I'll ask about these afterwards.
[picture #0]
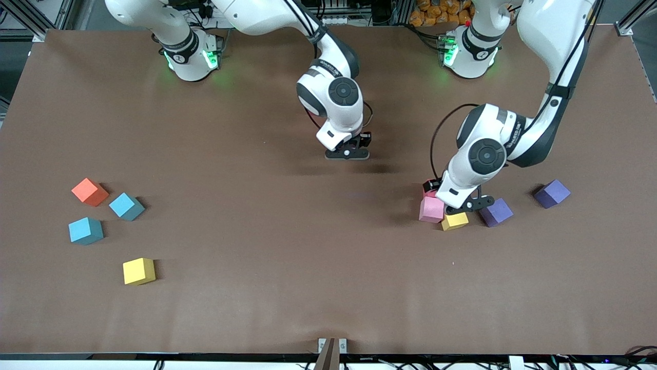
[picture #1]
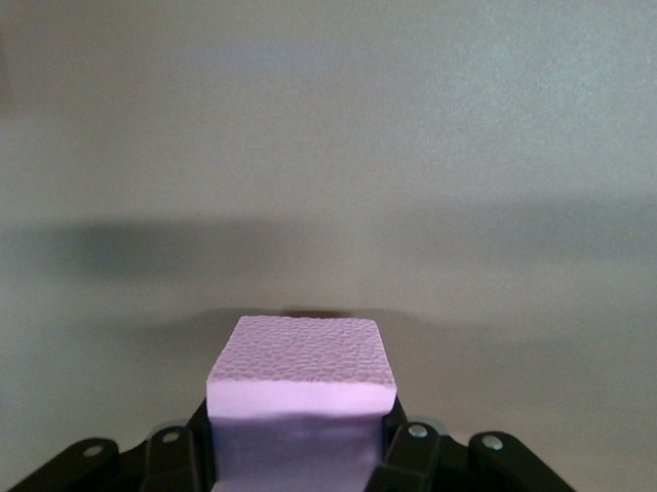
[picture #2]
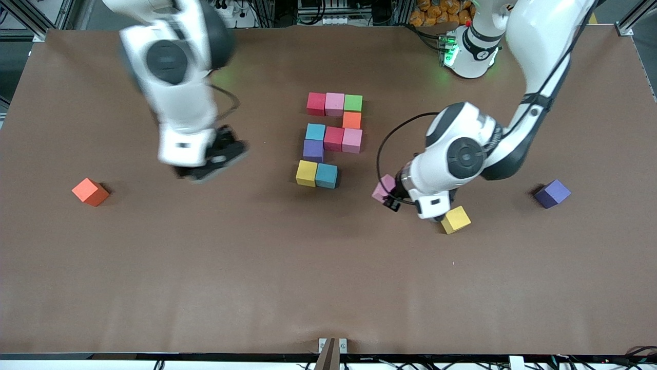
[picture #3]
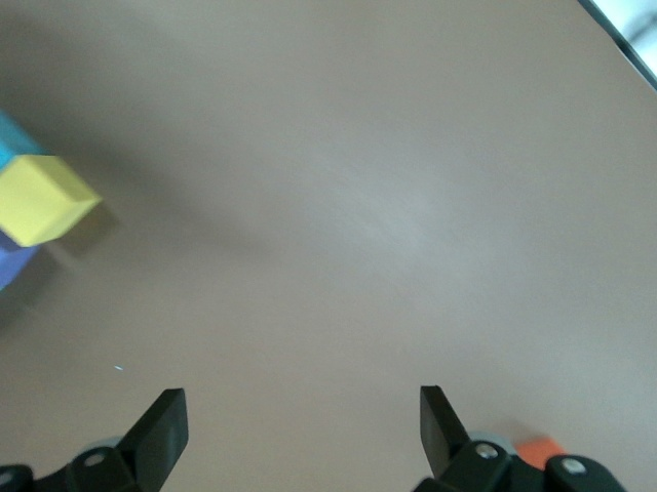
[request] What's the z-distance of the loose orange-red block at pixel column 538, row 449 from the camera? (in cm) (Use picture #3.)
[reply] 55.7 cm.
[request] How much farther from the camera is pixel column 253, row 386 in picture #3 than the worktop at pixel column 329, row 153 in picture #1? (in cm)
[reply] 30.1 cm.
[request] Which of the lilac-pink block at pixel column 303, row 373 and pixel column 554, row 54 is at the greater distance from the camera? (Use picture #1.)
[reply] Pixel column 554, row 54.
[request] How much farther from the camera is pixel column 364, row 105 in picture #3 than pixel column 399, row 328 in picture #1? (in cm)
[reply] 24.3 cm.
